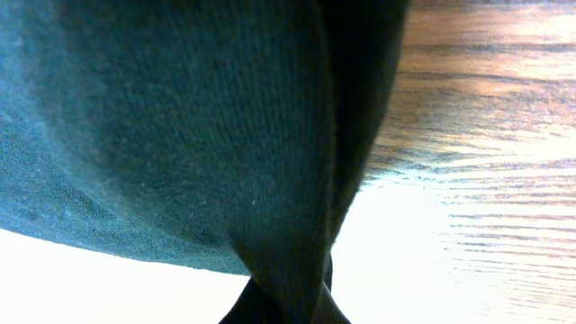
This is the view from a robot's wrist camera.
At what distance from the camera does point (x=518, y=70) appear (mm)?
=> 72 mm.
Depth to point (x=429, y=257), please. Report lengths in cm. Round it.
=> 11 cm.
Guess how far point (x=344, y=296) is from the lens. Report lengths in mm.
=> 132 mm.
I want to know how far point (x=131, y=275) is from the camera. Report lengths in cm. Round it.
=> 17 cm.
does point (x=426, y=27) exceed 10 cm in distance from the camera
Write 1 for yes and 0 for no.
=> 0
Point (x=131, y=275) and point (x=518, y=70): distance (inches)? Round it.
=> 8 in.
